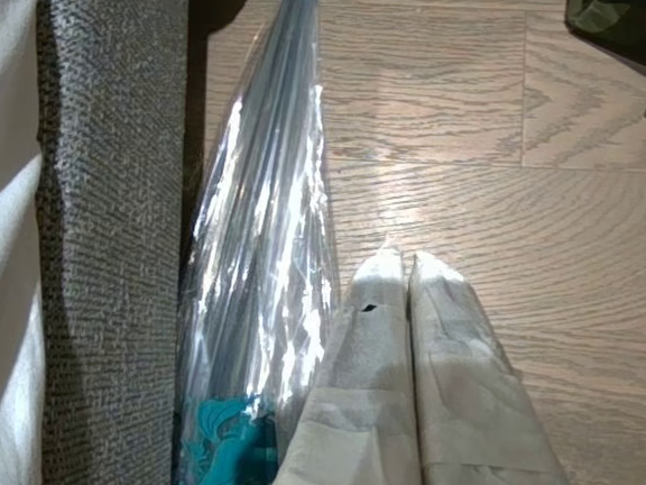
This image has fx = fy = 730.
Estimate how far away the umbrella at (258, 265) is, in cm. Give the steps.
Real size ~ 11.6 cm
Endpoints: (189, 260), (336, 271)
Apparent size = sqrt((336 - 189)**2 + (271 - 260)**2) = 147 px
Depth = focal length * real size / apparent size = 730 * 11.6 / 147 = 57.6 cm
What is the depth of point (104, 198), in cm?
33.3
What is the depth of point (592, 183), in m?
0.599
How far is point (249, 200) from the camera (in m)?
0.573
